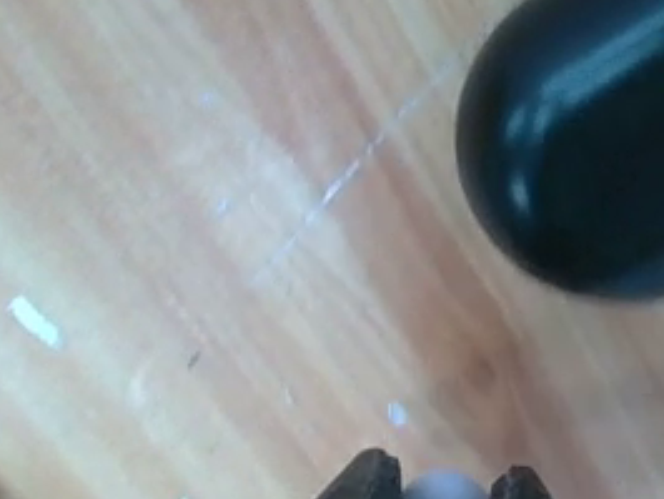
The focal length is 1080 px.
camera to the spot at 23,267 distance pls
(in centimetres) About 16.0cm.
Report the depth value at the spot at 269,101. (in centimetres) About 14.3cm.
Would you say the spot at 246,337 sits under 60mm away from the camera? No.
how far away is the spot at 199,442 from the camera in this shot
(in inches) About 6.6in.
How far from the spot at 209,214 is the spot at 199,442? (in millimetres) About 39mm.
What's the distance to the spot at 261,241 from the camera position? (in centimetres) About 15.2cm.
